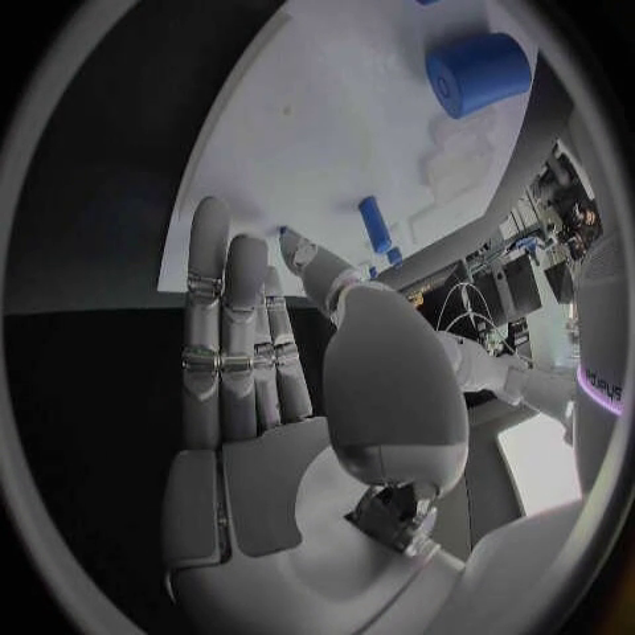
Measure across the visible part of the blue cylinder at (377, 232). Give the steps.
Actual size ≈ 4.1 cm
Endpoints: (365, 198), (385, 251)
Apparent size = √((385 − 365)² + (251 − 198)²) = 57 px
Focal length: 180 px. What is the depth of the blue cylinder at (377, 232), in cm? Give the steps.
Depth = focal length × actual size ÷ apparent size = 180 × 4.1 ÷ 57 = 12.9 cm
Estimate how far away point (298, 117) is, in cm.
7.0
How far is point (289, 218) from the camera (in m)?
0.142
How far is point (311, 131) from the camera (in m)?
0.080
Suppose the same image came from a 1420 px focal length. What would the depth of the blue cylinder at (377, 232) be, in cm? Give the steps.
Depth = focal length × actual size ÷ apparent size = 1420 × 4.1 ÷ 57 = 102.1 cm
